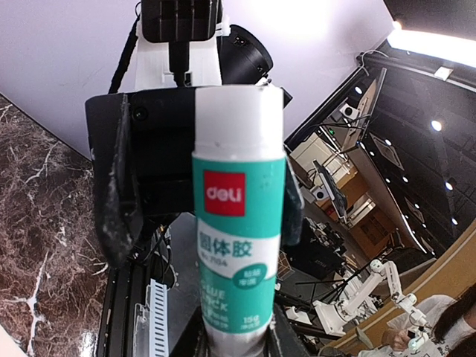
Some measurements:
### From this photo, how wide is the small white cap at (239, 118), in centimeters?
2.0 cm

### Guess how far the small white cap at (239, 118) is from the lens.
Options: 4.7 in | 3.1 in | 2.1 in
2.1 in

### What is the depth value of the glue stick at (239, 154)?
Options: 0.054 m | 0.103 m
0.054 m

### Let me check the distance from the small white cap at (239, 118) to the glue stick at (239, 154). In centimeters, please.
0.8 cm

